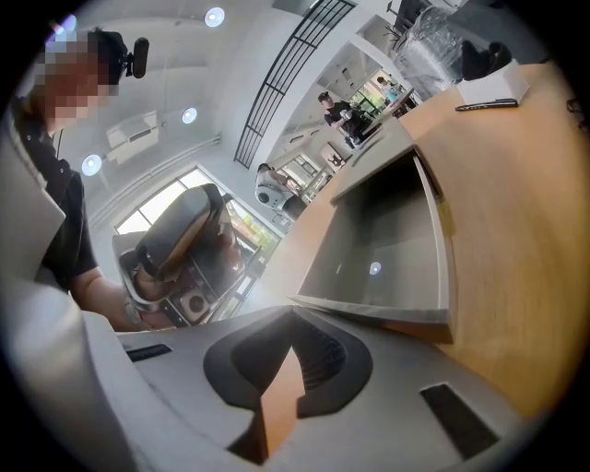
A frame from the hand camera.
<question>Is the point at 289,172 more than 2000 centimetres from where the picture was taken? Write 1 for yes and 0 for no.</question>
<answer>0</answer>
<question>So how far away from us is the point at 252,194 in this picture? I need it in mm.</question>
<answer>5676 millimetres</answer>
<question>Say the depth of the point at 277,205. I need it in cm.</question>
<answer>263.2 centimetres</answer>
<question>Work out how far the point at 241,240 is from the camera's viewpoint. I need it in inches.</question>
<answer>201.3 inches</answer>
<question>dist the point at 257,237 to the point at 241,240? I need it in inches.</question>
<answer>25.4 inches</answer>
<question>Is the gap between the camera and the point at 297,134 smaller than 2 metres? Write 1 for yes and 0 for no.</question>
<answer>0</answer>
